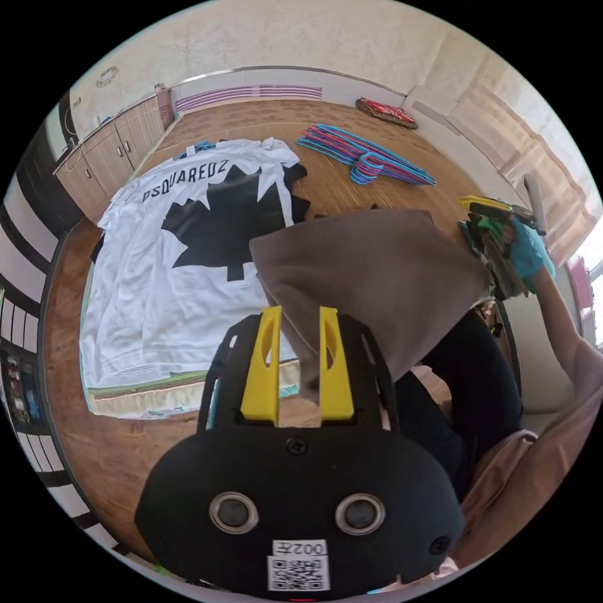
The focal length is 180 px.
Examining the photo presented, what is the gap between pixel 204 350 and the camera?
0.23 meters

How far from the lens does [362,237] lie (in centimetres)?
29.7

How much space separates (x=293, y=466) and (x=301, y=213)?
388 millimetres

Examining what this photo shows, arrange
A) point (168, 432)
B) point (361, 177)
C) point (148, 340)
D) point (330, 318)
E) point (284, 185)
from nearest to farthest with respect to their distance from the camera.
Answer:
point (330, 318)
point (148, 340)
point (284, 185)
point (361, 177)
point (168, 432)

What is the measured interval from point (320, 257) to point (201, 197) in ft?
1.04

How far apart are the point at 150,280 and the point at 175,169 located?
395 mm

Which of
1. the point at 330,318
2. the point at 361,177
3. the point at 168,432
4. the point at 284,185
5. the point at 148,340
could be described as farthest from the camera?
the point at 168,432

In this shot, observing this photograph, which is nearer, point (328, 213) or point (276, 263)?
point (276, 263)

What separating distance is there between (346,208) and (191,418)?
1022mm

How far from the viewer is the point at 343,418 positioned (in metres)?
0.06

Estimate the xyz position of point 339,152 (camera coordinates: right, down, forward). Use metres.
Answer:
(0.113, -0.503, 0.447)

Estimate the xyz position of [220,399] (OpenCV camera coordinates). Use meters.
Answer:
(-0.035, 0.039, 0.063)

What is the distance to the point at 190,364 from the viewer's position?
0.702 feet

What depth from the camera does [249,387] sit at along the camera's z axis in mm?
69

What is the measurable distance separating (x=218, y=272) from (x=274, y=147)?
15.67 inches

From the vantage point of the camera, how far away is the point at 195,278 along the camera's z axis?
259 millimetres

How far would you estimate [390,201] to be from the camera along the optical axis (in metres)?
0.42

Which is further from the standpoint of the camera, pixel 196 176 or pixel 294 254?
pixel 196 176

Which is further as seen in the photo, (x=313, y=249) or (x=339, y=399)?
(x=313, y=249)

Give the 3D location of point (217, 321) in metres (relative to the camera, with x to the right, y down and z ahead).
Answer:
(-0.130, 0.023, 0.244)

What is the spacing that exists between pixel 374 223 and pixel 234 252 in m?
0.27

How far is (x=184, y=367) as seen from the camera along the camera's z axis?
0.21 metres

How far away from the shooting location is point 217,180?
35.3cm
